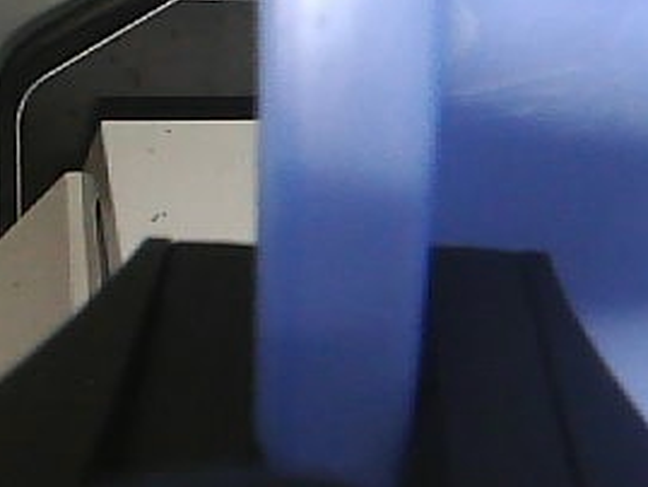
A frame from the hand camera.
* **the surface at 521,218 range from camera:** 15.6 cm.
* **the surface at 189,444 → the surface at 492,377 length:** 2.4 cm.
* **the surface at 451,459 camera depth:** 8.5 cm.
* **relative depth the surface at 109,54 wrt the surface at 189,444:** 83.1 cm.
* **the surface at 492,377 depth estimate:** 9.5 cm.
